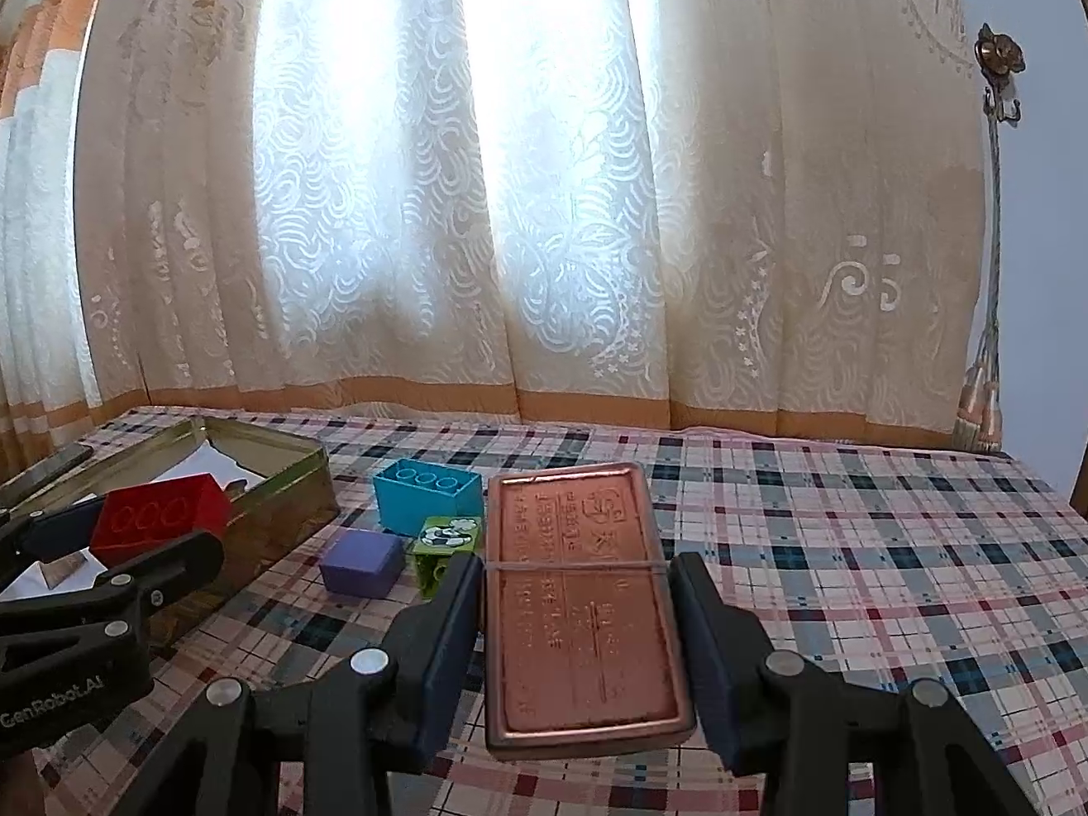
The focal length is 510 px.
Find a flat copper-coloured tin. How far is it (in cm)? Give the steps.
Location: (583, 607)
Edge pixels: (485, 618), (672, 604)
Apparent span = sqrt((672 - 485)**2 + (618 - 604)**2) = 188 px
Physical span ~ 4.0 cm
Depth = focal length * physical span / apparent span = 510 * 4.0 / 188 = 10.9 cm
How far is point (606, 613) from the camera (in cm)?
10.4
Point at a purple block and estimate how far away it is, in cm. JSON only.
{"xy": [361, 560], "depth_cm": 25.5}
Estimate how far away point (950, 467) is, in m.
0.382
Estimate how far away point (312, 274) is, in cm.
46.9
